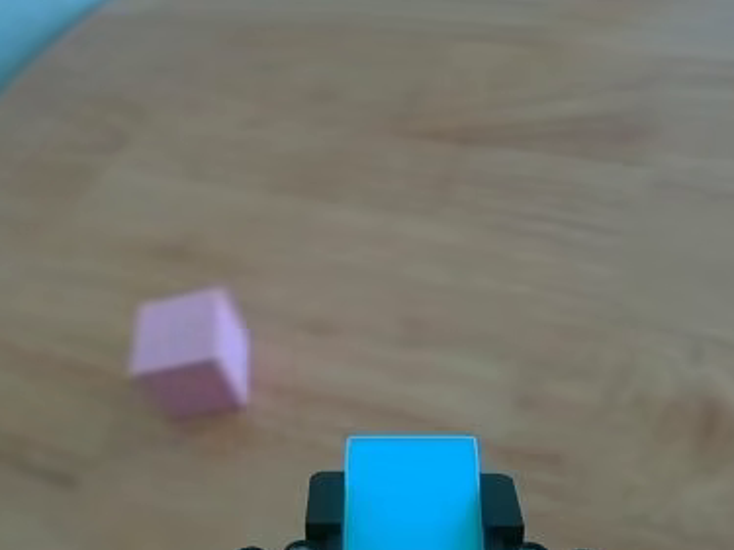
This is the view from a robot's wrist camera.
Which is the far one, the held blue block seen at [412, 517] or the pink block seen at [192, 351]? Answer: the pink block
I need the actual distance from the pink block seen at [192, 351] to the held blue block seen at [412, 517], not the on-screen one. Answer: around 11.1 centimeters
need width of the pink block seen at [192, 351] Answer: around 4.2 centimeters
